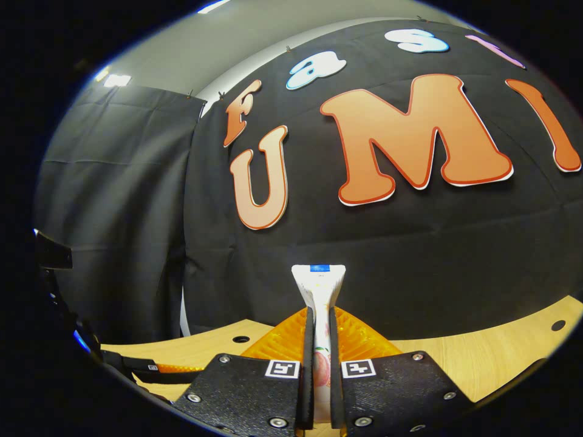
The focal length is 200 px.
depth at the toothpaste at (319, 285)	152 millimetres
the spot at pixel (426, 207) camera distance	280 millimetres
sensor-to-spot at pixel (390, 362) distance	52 millimetres
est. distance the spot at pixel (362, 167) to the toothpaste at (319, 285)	292 millimetres
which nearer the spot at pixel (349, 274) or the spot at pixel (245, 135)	The spot at pixel (349, 274)
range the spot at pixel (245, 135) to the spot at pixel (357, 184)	488 millimetres
